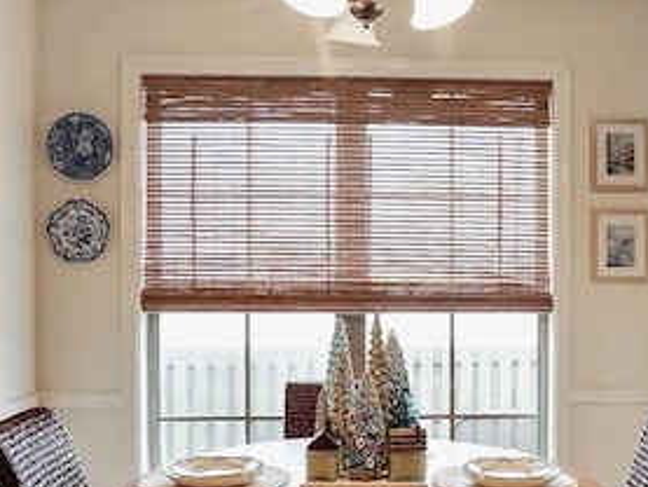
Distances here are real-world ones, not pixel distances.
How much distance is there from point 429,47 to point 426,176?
51 cm

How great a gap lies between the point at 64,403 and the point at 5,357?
35 cm

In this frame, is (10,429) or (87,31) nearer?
(10,429)

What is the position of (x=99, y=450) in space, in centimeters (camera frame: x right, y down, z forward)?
(-88, 83, 322)

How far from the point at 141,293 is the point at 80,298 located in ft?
0.76

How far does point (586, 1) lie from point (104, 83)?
1954mm

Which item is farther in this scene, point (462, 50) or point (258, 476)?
point (462, 50)

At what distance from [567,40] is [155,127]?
5.55 ft

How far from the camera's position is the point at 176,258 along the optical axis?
10.7 feet

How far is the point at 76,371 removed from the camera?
10.7 ft

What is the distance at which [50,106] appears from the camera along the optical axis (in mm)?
3309

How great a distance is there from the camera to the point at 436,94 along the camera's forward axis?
3252 mm

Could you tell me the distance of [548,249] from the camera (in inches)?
126

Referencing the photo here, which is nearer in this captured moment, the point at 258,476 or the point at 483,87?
the point at 258,476

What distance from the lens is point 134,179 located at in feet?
10.7

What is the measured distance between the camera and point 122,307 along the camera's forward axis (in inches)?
127

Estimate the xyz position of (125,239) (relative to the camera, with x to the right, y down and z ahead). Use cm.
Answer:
(-77, -1, 323)

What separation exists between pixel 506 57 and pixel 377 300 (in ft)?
3.64

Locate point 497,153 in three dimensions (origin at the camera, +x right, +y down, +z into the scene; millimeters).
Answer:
(710, -365, 3233)

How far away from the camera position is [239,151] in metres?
3.28

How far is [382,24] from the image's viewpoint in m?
3.25
